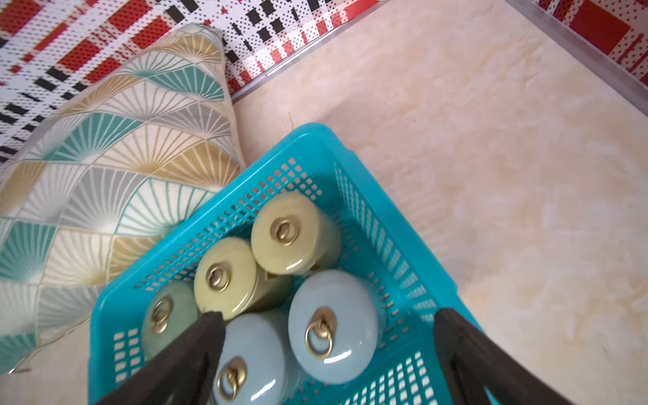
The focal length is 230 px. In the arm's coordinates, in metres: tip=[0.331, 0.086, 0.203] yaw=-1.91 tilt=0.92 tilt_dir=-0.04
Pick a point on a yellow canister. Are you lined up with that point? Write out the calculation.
Yellow canister: pixel (295, 238)
Going straight down, the gripper lands at: (373, 317)
Error right in the picture ≈ -0.070 m
Error up in the picture ≈ 0.064 m
Picture right, in the arm's axes = (cos(yaw), sin(yaw)) = (cos(-1.91), sin(-1.91)) = (-0.333, -0.943)
Picture up, in the arm's axes = (-sin(yaw), cos(yaw)) = (0.943, -0.333)
Move = error right × picture right + error up × picture up = -0.070 × (-0.333, -0.943) + 0.064 × (0.943, -0.333) = (0.084, 0.045) m
Target = tip + move = (0.331, 0.086) + (0.084, 0.045) = (0.415, 0.131) m
Length of the move = √(0.084² + 0.045²) = 0.095 m
Lined up (within 0.02 m)? 0.095 ≥ 0.02, so no
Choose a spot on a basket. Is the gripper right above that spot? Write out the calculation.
Basket: pixel (309, 163)
Going straight down, the gripper lands at: (373, 317)
Error right in the picture ≈ -0.065 m
Error up in the picture ≈ 0.151 m
Picture right, in the arm's axes = (cos(yaw), sin(yaw)) = (cos(-1.91), sin(-1.91)) = (-0.333, -0.943)
Picture up, in the arm's axes = (-sin(yaw), cos(yaw)) = (0.943, -0.333)
Move = error right × picture right + error up × picture up = -0.065 × (-0.333, -0.943) + 0.151 × (0.943, -0.333) = (0.164, 0.011) m
Target = tip + move = (0.331, 0.086) + (0.164, 0.011) = (0.495, 0.097) m
Length of the move = √(0.164² + 0.011²) = 0.164 m
Lined up (within 0.02 m)? 0.164 ≥ 0.02, so no
